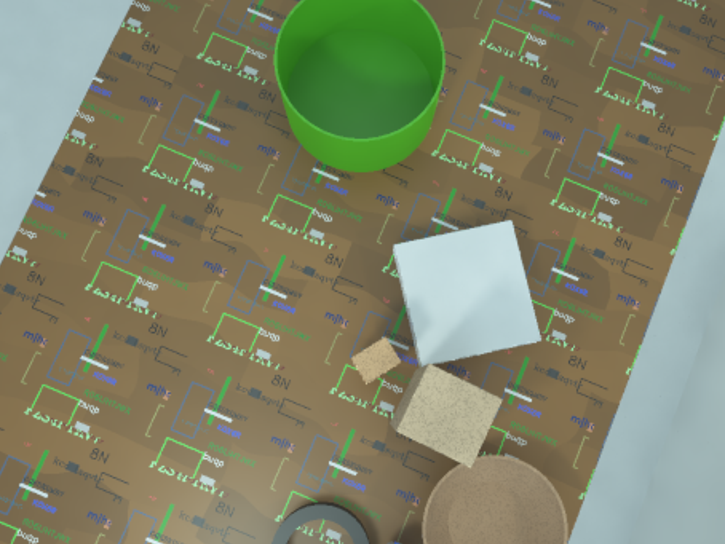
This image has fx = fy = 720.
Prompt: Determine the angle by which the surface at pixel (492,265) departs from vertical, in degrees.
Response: 90 degrees

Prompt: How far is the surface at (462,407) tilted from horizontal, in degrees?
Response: 0 degrees

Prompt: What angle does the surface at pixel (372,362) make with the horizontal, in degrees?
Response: 0 degrees

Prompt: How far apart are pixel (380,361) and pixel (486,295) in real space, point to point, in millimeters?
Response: 157 mm

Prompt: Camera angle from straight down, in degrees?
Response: 10 degrees

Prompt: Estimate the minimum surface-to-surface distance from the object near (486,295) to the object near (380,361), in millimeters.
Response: 24 mm

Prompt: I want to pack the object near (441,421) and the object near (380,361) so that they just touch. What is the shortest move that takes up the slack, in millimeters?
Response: 21 mm

